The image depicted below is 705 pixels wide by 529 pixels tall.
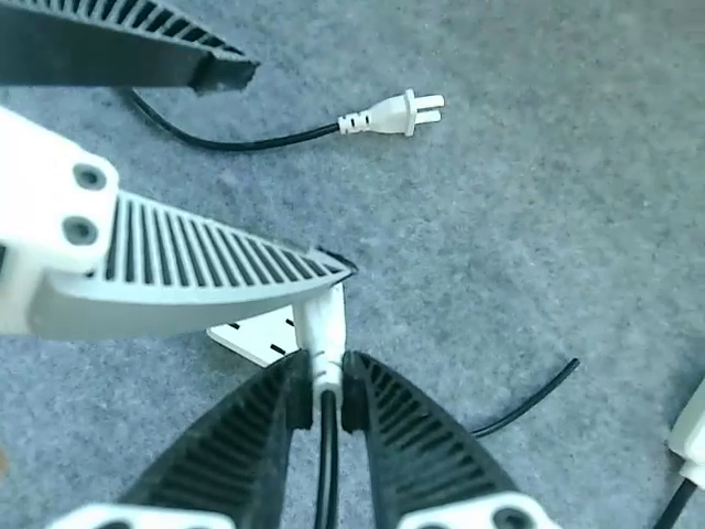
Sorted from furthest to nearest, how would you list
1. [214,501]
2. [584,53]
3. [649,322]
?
1. [584,53]
2. [649,322]
3. [214,501]

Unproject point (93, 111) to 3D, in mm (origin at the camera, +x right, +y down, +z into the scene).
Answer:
(-128, -72, 235)

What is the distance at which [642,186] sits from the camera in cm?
25.9

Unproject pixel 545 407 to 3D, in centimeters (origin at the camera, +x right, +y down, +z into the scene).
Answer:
(8.0, 6.3, 22.2)

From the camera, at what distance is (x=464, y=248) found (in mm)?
237

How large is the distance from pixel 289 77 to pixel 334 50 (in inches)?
1.15

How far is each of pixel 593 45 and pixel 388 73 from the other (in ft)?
0.39

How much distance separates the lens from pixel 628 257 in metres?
0.25

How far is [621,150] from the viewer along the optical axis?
0.864 feet

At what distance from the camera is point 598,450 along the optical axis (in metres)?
0.22

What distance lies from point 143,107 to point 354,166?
0.10 metres

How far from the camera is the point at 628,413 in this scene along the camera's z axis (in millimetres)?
225

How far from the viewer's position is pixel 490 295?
0.23 metres

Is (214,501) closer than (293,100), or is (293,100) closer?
(214,501)

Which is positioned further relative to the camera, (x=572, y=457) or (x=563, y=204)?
(x=563, y=204)

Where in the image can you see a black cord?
[328, 463]

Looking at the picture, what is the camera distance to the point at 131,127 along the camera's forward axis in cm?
23.6

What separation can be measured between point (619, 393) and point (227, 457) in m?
0.20
